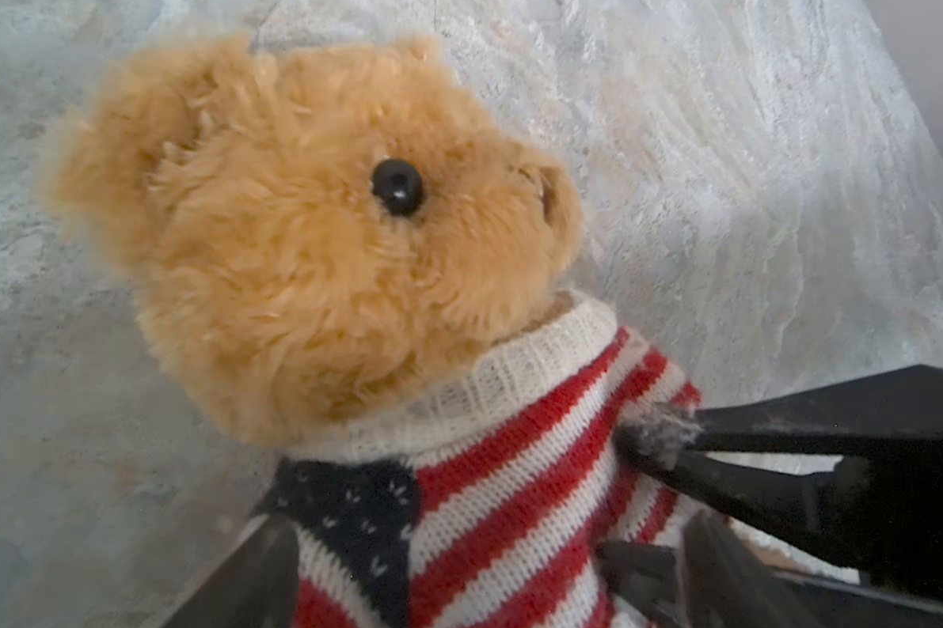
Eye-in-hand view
Which side of the ribbed white collar is the teddy bear not on, right or left?
A: right
B: left
Answer: A: right
In pixel coordinates where y counts downward from the top row, which of the ribbed white collar or the teddy bear has the larger y value?
A: the teddy bear
B: the ribbed white collar
Answer: B: the ribbed white collar
A tray lid slides in from the camera's right side. Which is hidden last: the ribbed white collar or the teddy bear?
A: the ribbed white collar
B: the teddy bear
Answer: B: the teddy bear
